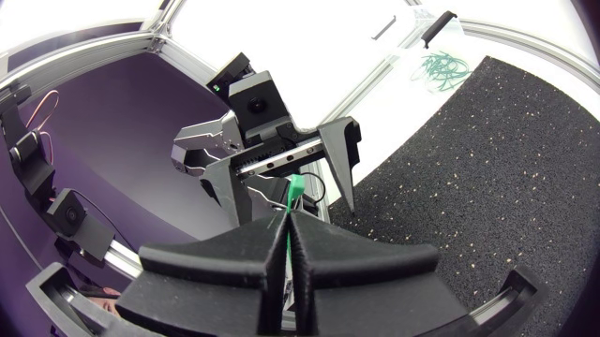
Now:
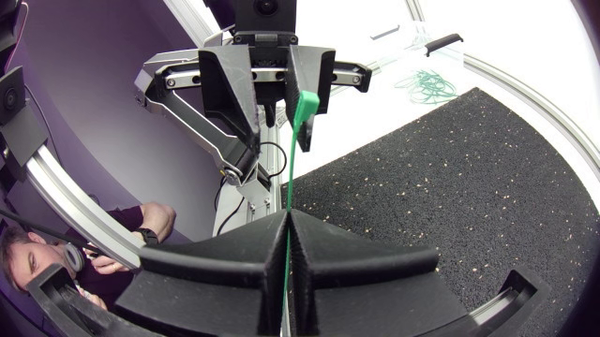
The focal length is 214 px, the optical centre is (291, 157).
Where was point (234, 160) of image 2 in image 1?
[279, 197]
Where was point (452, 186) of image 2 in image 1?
[480, 177]
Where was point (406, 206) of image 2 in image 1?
[439, 207]
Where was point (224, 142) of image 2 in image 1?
[265, 185]
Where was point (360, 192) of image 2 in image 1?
[397, 201]
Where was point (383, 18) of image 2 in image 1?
[379, 11]
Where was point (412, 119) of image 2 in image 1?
[433, 112]
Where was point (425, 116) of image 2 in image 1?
[444, 105]
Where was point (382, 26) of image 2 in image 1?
[381, 20]
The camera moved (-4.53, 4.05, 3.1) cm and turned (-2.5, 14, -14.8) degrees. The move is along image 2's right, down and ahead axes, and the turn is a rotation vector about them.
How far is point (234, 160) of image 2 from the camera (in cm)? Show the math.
Match in image 1: (279, 197)
Lens distortion: small
Without the rotation = (279, 197) rotated by (2.5, -14, 14.8) degrees = (216, 178)
Shift in x = 216 - 234 = -18 px
Pixels from centre = 216 - 291 = -75 px
Depth = (focal length * move right - pixels from centre * move ahead) / shift = (214 * (-4.53) - (-75) * 3.1) / (-18) = (-969.42 - (-232.5)) / (-18) = -736.92 / (-18) = 40.9 cm
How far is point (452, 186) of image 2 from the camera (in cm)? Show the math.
Match in image 1: (480, 177)
Lens distortion: too large to triangulate
Estimated depth: about 28.1 cm
